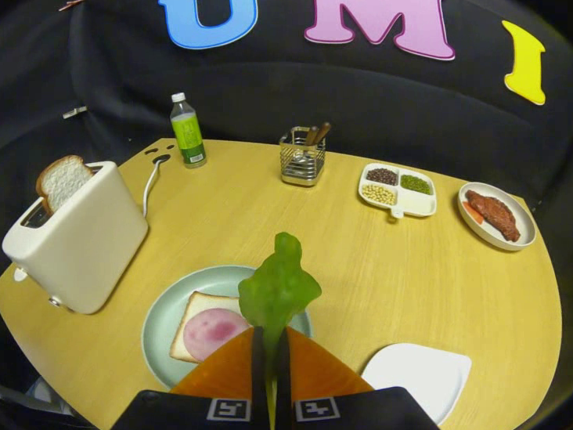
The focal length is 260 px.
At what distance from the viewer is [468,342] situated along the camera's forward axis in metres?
0.237

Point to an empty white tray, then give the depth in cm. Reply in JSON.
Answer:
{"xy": [424, 375], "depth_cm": 20.7}

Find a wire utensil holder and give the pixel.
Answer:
(302,157)

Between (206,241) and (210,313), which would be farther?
(206,241)

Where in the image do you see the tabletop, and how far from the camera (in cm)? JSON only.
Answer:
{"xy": [392, 281], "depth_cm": 33.5}

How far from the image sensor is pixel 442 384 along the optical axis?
190 millimetres

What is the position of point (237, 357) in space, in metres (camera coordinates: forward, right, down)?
(0.100, -0.022, 0.076)

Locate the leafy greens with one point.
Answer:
(279, 287)

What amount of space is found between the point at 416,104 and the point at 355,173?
10.61 inches

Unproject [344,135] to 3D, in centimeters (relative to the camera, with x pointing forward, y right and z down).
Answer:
(65.2, 15.8, -24.8)

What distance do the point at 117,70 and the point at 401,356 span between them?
1.188m

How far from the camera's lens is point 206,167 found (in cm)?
63.2

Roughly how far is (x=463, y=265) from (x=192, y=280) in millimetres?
418

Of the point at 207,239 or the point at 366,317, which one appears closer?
the point at 366,317

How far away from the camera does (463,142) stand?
53.8 cm

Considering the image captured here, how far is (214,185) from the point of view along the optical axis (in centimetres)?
55.6

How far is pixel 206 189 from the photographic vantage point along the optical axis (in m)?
0.543

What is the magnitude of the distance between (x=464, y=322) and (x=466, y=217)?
9.17 inches

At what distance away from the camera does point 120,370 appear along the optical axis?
8.50 inches

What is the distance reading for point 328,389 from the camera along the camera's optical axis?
7.3 cm

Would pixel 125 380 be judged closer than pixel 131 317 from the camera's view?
Yes

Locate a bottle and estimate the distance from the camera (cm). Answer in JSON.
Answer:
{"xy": [187, 131], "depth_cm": 55.0}

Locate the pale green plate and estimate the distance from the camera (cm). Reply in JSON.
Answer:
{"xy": [156, 320], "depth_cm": 26.1}
